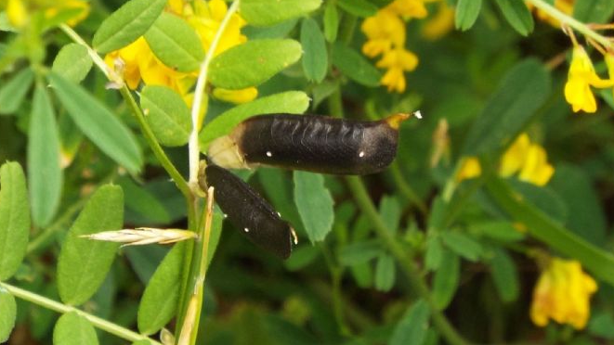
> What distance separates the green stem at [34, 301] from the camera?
25cm.
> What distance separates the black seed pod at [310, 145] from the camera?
24cm.
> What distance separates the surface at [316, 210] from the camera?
29cm.
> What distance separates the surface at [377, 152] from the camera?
24cm.
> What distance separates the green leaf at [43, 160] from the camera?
20cm.
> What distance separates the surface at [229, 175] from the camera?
24cm.
